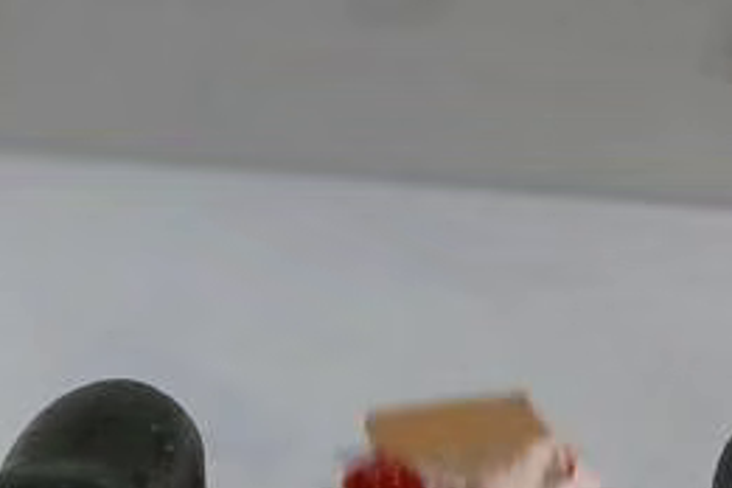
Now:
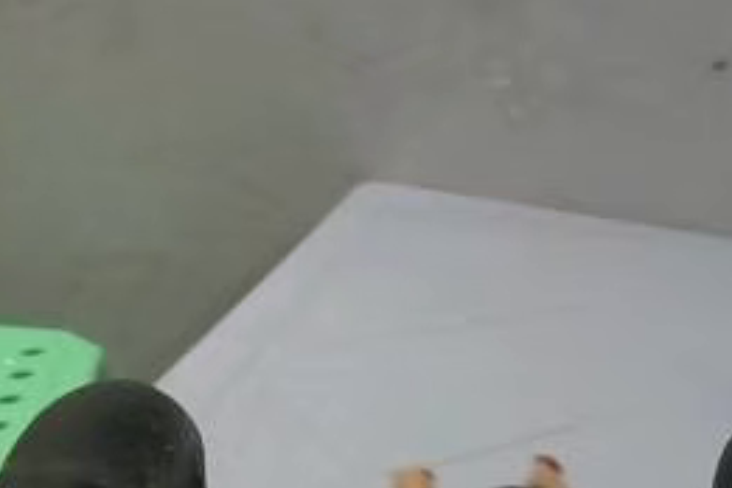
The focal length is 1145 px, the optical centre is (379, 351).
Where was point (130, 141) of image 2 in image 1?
out of view
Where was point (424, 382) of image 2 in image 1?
out of view
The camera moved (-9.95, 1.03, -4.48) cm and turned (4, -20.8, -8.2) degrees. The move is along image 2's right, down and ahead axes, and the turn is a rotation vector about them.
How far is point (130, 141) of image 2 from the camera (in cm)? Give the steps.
In image 1: out of view, so can't triangulate
Depth by eye ≈ 87.4 cm
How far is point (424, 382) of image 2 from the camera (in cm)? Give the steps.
In image 1: out of view, so can't triangulate
Depth by eye ≈ 48.0 cm
